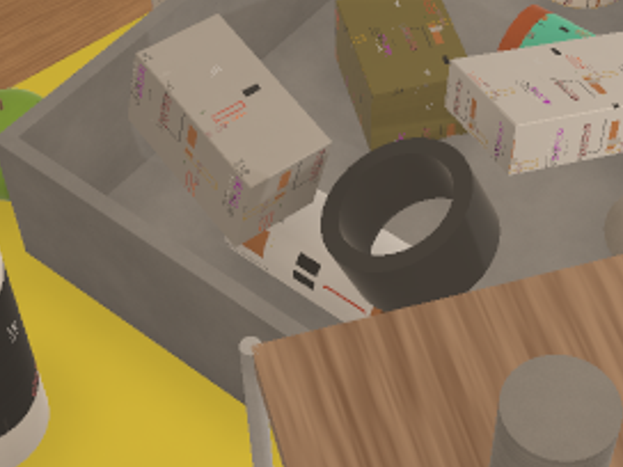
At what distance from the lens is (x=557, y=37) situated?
1064 mm

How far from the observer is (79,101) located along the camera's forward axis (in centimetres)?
98.1

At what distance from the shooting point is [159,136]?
0.956 m

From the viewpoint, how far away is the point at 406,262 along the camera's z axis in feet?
2.819

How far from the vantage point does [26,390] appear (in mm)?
902

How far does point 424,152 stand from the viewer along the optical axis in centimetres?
90.4

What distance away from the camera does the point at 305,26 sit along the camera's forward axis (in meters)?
1.169

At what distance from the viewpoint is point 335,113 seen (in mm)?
1111
